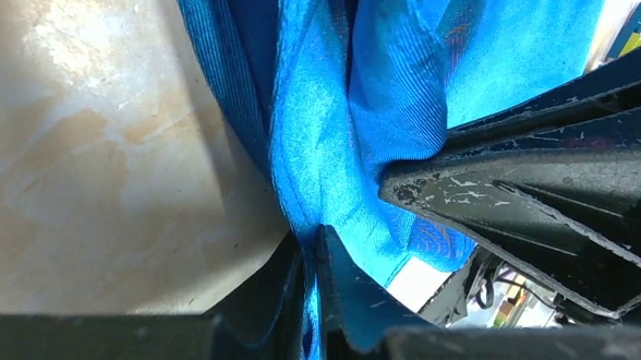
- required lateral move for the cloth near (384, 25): Right.
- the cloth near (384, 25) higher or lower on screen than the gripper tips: Higher.
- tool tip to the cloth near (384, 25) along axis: 0.014 meters.
